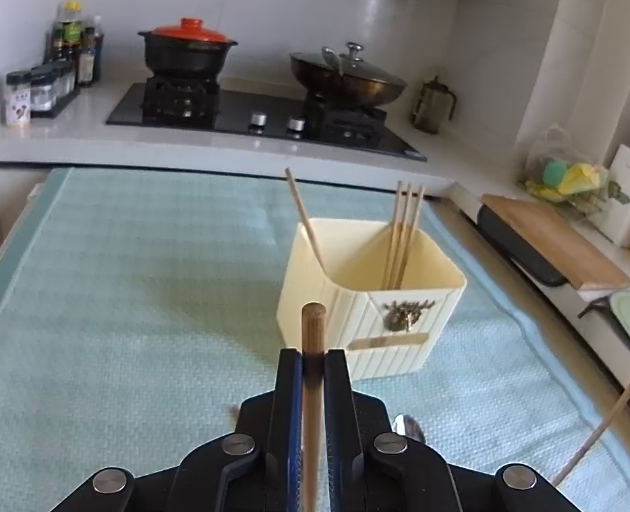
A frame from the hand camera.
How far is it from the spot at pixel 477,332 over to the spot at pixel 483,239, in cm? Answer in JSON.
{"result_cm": 34.9}
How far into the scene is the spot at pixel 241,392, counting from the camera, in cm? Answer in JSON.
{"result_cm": 38.2}
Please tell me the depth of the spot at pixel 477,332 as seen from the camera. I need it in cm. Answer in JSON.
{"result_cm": 53.8}
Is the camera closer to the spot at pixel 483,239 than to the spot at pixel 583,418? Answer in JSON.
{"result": false}
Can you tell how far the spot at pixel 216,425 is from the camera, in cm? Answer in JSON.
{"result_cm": 34.3}
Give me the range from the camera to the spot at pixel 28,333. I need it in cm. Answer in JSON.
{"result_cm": 35.6}
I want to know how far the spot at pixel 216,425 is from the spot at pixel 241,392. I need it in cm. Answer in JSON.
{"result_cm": 4.7}
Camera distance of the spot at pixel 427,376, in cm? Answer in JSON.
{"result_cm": 45.6}
